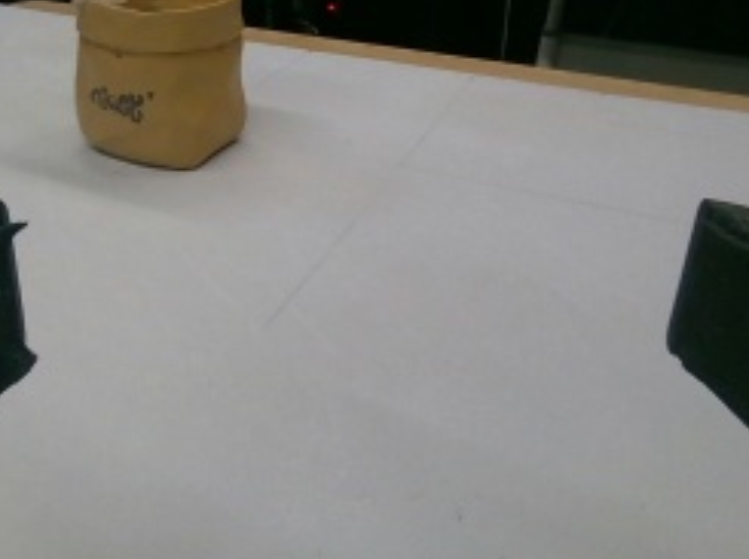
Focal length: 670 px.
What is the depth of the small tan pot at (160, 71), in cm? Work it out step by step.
Physical size ~ 8.0 cm
Edge pixels: (77, 59), (242, 30)
Apparent size = sqrt((242 - 77)**2 + (59 - 30)**2) = 168 px
Depth = focal length * physical size / apparent size = 670 * 8.0 / 168 = 31.9 cm
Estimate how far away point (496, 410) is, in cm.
19.0
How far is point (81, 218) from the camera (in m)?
0.28
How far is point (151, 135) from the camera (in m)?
0.31
